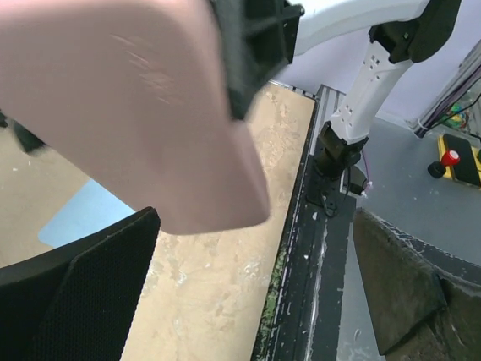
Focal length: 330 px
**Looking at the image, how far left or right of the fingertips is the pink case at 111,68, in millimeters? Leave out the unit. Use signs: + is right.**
-37

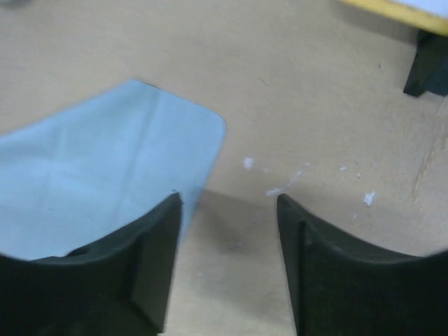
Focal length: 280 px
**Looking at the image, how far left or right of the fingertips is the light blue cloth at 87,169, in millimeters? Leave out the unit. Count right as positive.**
-86

